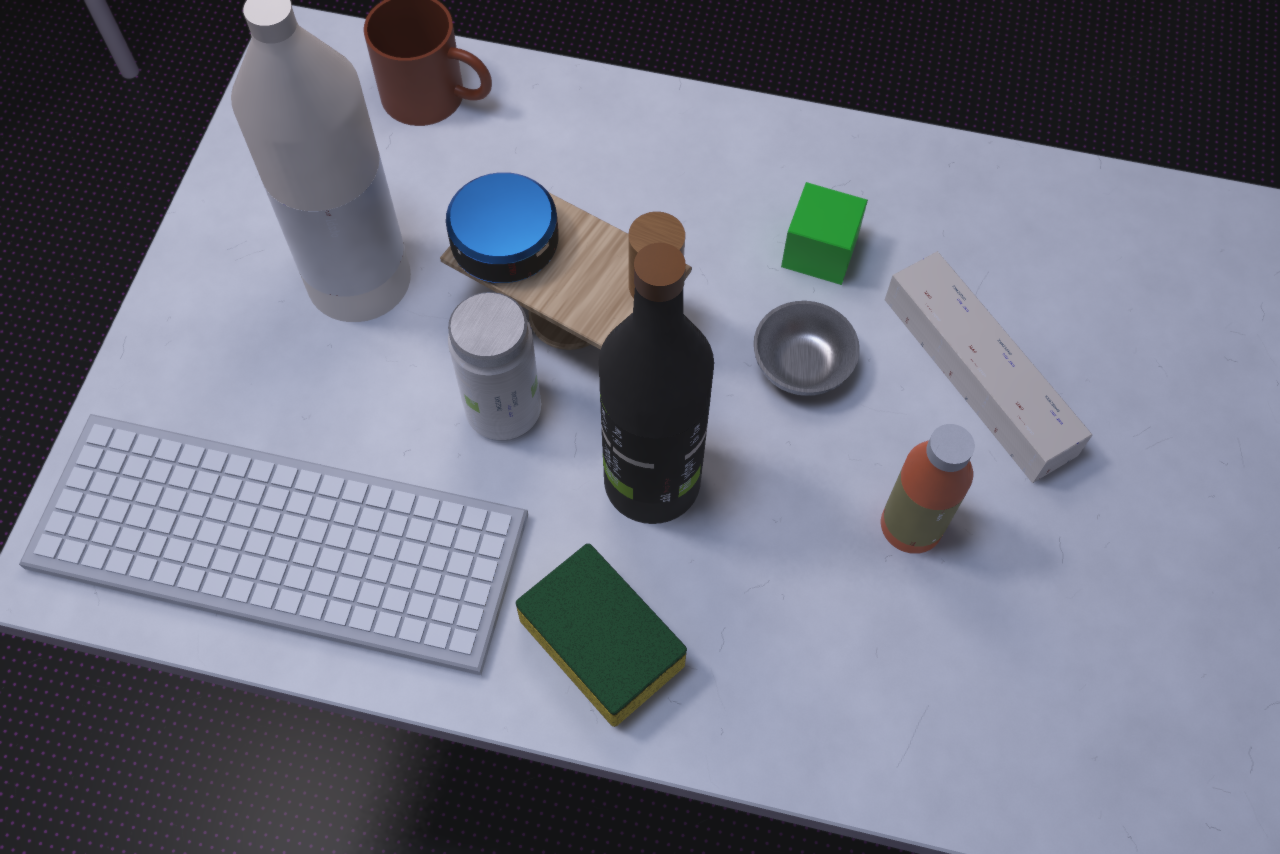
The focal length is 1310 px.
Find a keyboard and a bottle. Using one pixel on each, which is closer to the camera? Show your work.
Keyboard: at (280, 542), depth ≈ 98.2 cm
Bottle: at (655, 395), depth ≈ 83.3 cm
Compare the depths: 83.3 < 98.2
Closer: bottle
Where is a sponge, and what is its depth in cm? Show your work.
Location: (601, 634)
Edge pixels: (549, 573), (653, 692)
Apparent size = √((653 − 549)² + (692 − 573)²) = 158 px
Physical size ≈ 11.3 cm
Depth = focal length × physical size / apparent size = 1310 × 11.3 / 158 = 93.7 cm
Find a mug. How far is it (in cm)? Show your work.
Location: (425, 76)
Edge pixels: (376, 80), (454, 38)
Apparent size = √((454 − 376)² + (80 − 38)²) = 89 px
Physical size ≈ 7.8 cm
Depth = focal length × physical size / apparent size = 1310 × 7.8 / 89 = 114.8 cm
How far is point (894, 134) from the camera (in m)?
1.180
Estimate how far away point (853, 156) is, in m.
1.168
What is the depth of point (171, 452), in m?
1.014
